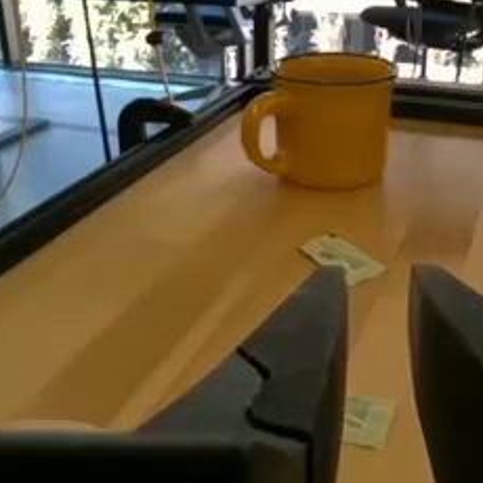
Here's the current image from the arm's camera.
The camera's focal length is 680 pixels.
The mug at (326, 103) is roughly 12.2 centimetres across.
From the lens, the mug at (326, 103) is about 54.7 centimetres away.
